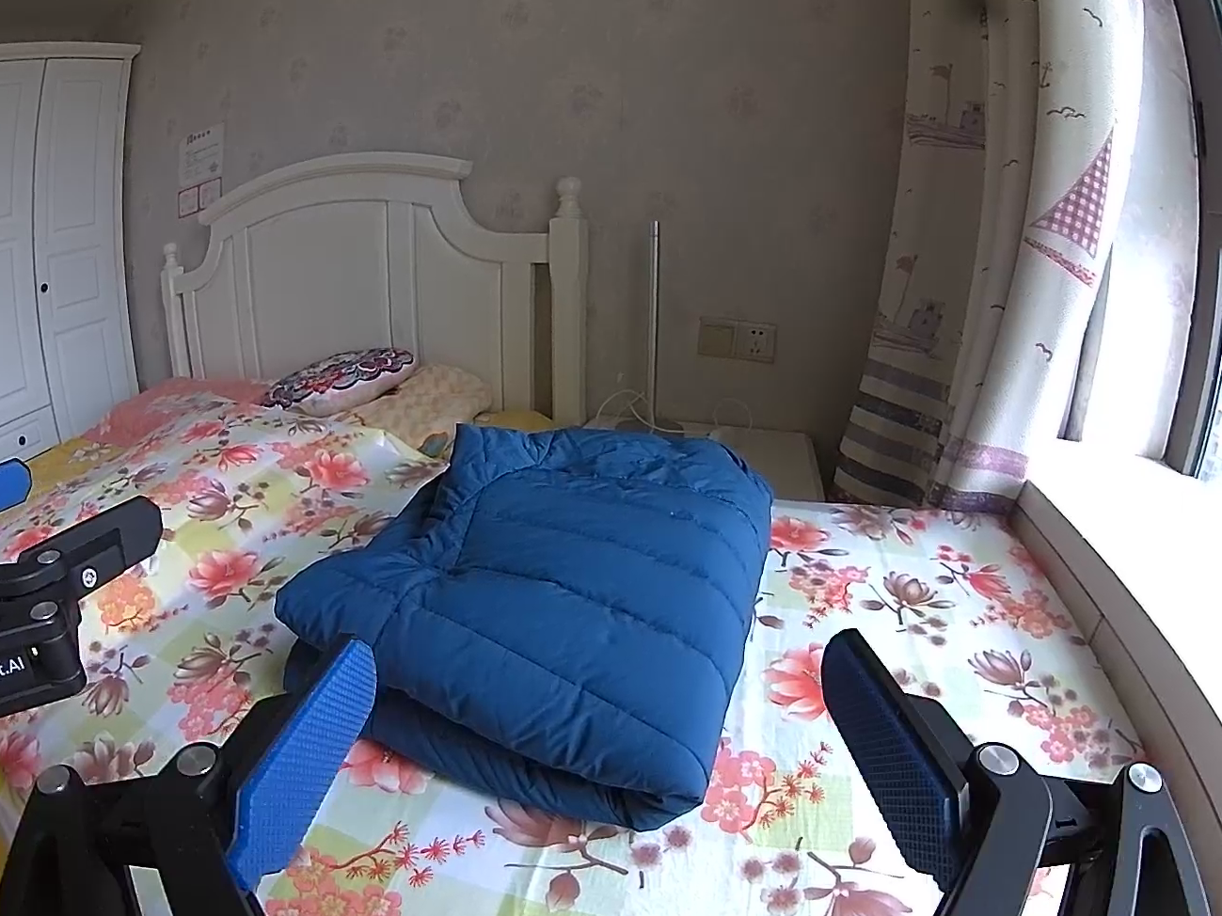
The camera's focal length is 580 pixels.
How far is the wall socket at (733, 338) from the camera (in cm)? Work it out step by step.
True size ≈ 17.4 cm
Edges: (698, 334), (775, 344)
Size in pixels = √((775 - 698)² + (344 - 334)²) = 78 px
Depth = focal length × true size / size in pixels = 580 × 17.4 / 78 = 129.4 cm
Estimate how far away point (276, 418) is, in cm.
71.5
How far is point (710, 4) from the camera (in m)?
0.937
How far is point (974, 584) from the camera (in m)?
0.469
